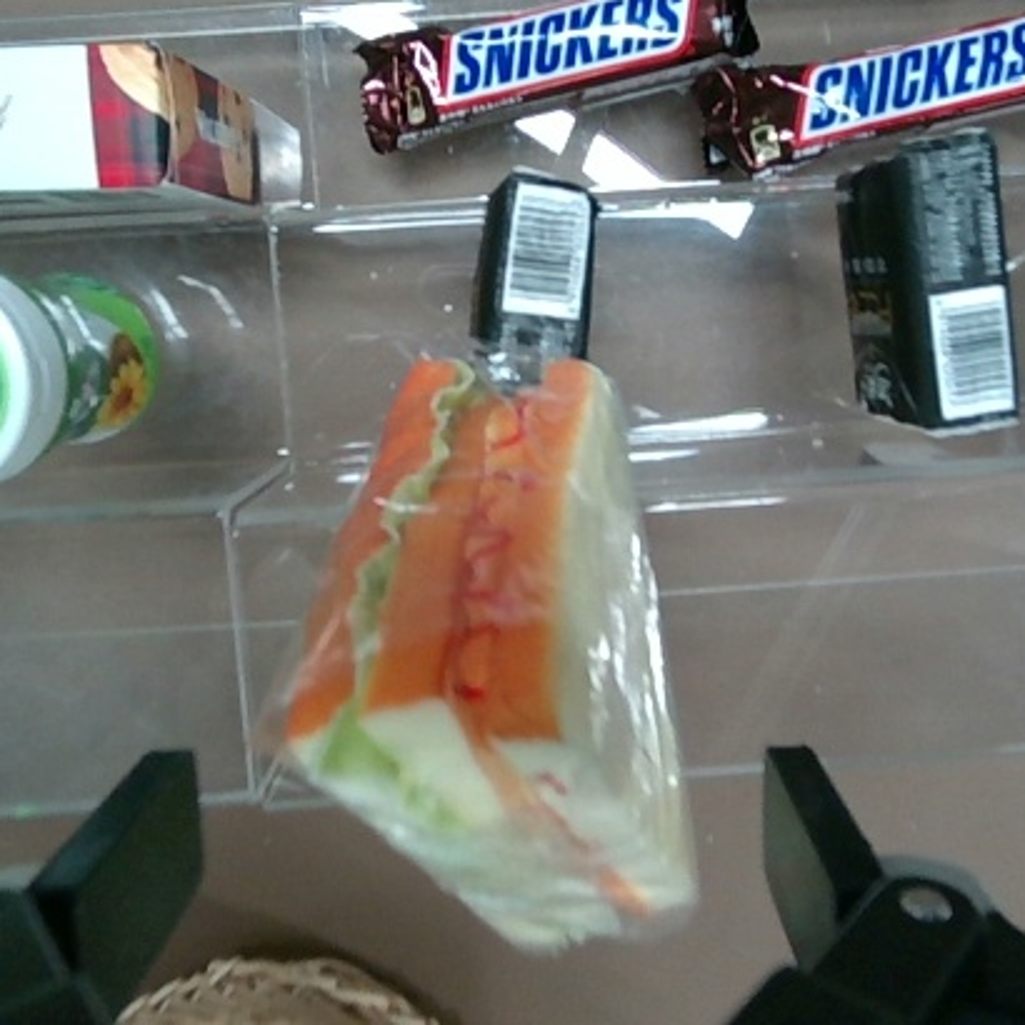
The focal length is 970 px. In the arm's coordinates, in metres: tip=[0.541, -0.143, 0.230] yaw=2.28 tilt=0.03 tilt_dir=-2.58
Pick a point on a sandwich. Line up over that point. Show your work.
Sandwich: pixel (483, 651)
Where the gripper would land: (490, 757)
Error right in the picture: about 0.001 m
Error up in the picture: about 0.021 m
Picture right, in the arm's axes = (cos(yaw), sin(yaw)) = (cos(2.28), sin(2.28)) = (-0.651, 0.759)
Picture up, in the arm's axes = (-sin(yaw), cos(yaw)) = (-0.759, -0.651)
Move = error right * picture right + error up * picture up = 0.001 * (-0.651, 0.759) + 0.021 * (-0.759, -0.651) = (-0.017, -0.013) m
Goal = tip + move = (0.541, -0.143) + (-0.017, -0.013) = (0.524, -0.156) m
Length of the move = sqrt((-0.017)^2 + (-0.013)^2) = 0.021 m
Lined up to begin with (within 0.02 m)? 0.021 >= 0.02, so no
